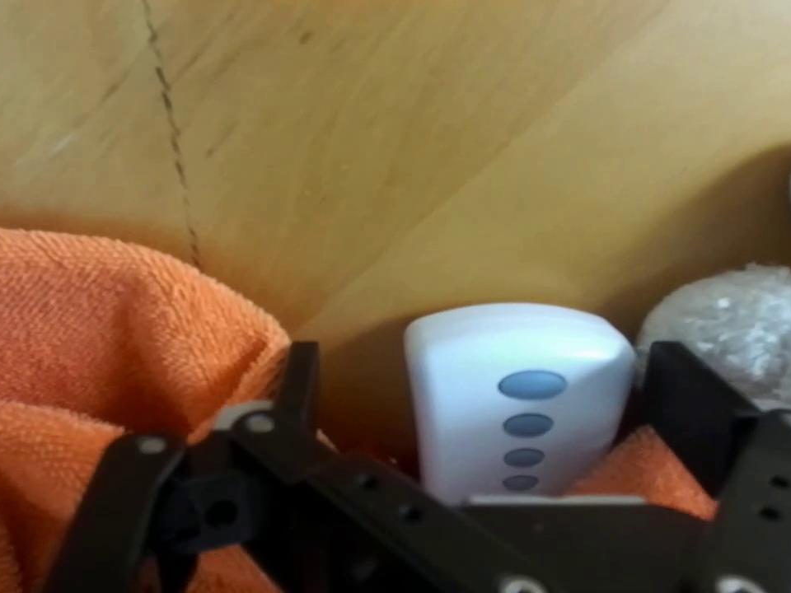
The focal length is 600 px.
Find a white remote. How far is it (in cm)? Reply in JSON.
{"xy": [521, 404], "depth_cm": 15.9}
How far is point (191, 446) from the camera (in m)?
0.12
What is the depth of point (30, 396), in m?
0.17
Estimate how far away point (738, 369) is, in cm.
14.9
